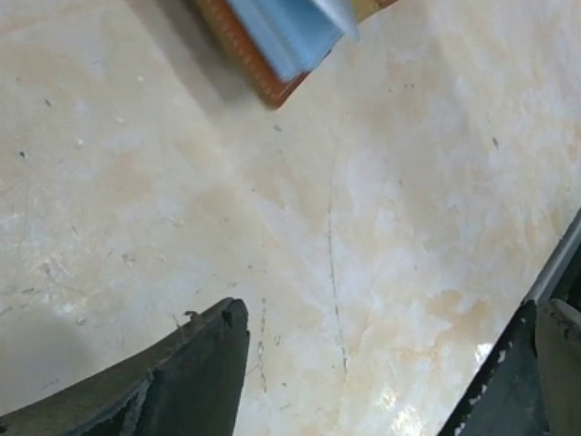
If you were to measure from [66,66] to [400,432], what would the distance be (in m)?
0.19

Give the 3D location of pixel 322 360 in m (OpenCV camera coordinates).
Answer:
(0.013, 0.054, 0.237)

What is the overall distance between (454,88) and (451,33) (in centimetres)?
3.1

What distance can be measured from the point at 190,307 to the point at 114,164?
5.0 centimetres

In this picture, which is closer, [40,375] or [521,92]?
[40,375]

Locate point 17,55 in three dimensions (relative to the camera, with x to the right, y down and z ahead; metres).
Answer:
(-0.072, -0.044, 0.181)

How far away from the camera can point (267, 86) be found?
208 millimetres

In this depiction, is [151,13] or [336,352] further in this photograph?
[336,352]

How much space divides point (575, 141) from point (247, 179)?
0.29 metres

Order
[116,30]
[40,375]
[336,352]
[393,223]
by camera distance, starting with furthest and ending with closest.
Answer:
[393,223], [336,352], [116,30], [40,375]

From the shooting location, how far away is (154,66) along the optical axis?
0.21 m

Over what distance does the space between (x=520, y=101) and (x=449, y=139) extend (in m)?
0.09

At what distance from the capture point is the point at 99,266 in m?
0.19

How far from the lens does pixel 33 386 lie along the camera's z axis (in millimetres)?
172

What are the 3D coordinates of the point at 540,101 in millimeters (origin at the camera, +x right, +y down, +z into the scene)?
(163, -77, 386)

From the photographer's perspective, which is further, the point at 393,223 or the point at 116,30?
the point at 393,223

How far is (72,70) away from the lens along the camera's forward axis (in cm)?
19.0

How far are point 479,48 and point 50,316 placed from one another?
0.881 ft

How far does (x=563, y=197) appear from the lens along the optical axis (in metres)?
0.39

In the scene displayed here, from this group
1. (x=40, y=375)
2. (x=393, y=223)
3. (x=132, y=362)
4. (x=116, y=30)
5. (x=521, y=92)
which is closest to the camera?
(x=132, y=362)

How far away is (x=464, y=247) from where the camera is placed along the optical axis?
0.31m

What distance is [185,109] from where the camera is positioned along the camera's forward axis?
8.38 inches

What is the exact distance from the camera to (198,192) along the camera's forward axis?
212mm
